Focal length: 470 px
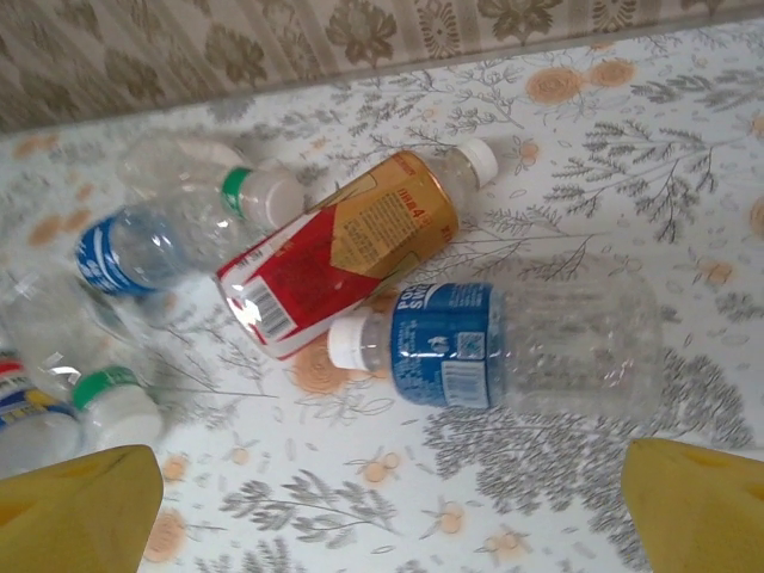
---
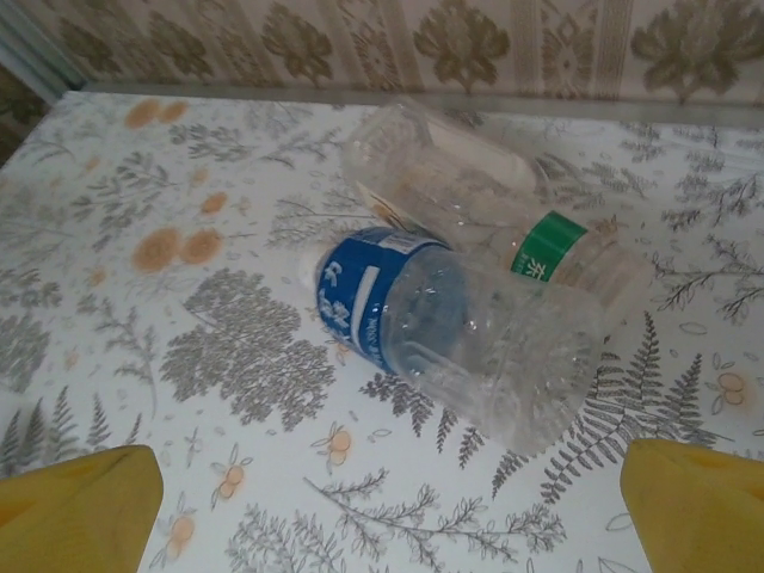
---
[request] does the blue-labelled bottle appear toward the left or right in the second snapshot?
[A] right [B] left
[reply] A
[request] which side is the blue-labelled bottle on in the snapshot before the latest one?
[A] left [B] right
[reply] B
